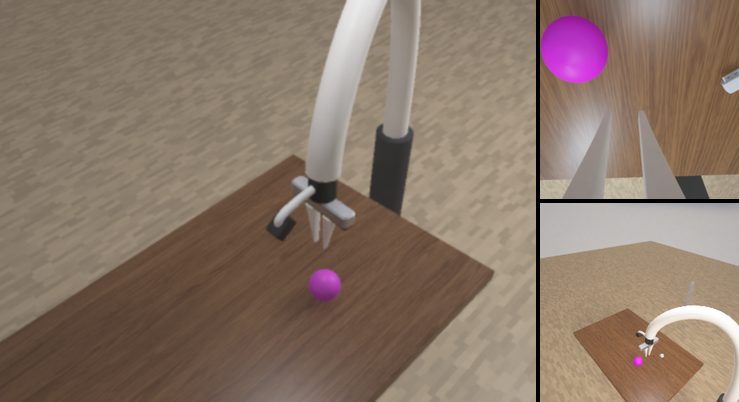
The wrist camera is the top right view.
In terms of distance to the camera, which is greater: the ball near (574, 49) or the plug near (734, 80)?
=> My answer is the plug.
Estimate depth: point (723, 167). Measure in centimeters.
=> 32 cm.
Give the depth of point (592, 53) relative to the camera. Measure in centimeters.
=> Roughly 13 cm from the viewpoint.
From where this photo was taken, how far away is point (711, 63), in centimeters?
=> Roughly 19 cm.
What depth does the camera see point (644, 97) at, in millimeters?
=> Looks like 213 mm.
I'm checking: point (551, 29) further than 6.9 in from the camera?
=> no
